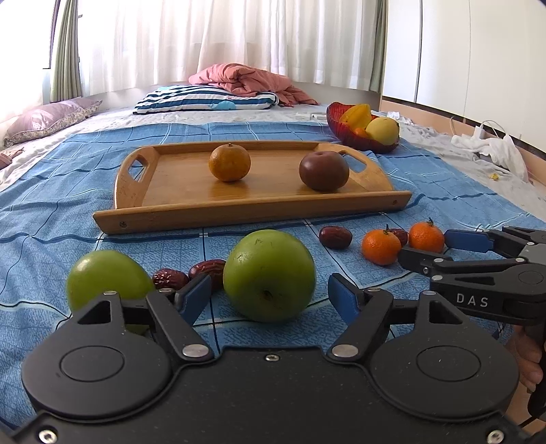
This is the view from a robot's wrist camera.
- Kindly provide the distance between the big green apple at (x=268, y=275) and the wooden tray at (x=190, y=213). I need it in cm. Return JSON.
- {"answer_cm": 13.0}
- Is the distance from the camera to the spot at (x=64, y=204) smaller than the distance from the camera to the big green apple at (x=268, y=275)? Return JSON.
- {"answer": false}
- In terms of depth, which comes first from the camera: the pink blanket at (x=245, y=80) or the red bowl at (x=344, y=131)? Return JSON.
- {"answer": "red bowl"}
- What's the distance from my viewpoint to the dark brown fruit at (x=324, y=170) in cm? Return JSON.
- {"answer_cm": 31.1}
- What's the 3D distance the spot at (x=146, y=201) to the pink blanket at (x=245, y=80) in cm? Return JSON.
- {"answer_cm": 104.7}
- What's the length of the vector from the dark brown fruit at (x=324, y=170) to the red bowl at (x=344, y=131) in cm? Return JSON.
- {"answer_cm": 34.6}
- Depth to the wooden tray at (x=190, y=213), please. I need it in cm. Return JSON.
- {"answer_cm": 23.6}
